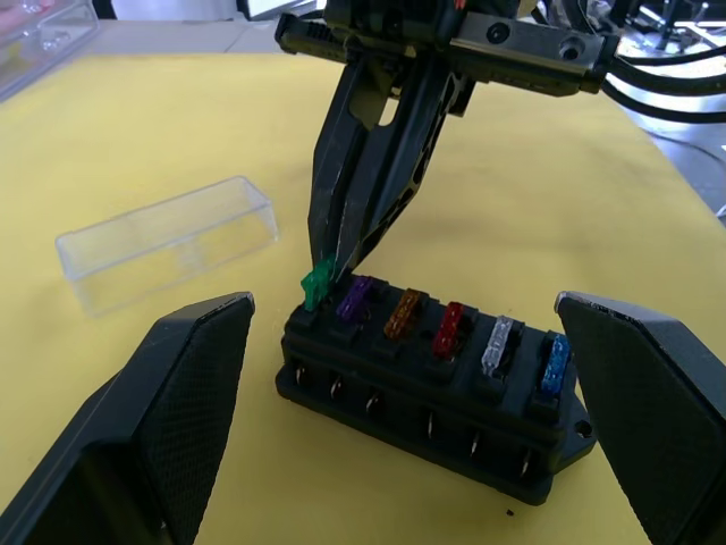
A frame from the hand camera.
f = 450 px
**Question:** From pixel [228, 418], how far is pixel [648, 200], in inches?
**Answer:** 10.6 inches

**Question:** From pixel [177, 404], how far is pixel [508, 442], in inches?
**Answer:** 4.1 inches

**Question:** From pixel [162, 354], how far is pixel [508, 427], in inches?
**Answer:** 4.0 inches

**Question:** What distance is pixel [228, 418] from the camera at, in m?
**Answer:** 0.086 metres

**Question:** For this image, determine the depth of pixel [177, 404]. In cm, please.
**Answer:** 6.5 centimetres

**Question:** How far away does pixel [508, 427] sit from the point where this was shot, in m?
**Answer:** 0.131 metres

